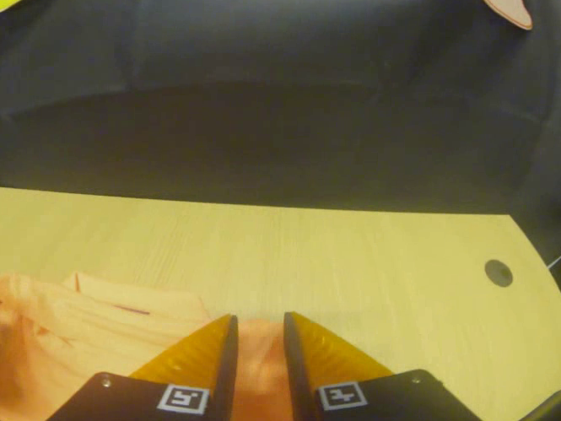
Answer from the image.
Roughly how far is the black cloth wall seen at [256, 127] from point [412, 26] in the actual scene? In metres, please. roughly 0.246 m
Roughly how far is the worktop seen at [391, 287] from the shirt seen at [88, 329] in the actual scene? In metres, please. roughly 0.309 m
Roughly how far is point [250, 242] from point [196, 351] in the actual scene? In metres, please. roughly 0.215 m
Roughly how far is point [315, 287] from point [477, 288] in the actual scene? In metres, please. roughly 0.212 m
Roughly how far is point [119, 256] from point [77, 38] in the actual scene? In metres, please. roughly 0.343 m
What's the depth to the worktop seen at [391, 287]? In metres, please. roughly 0.266 m
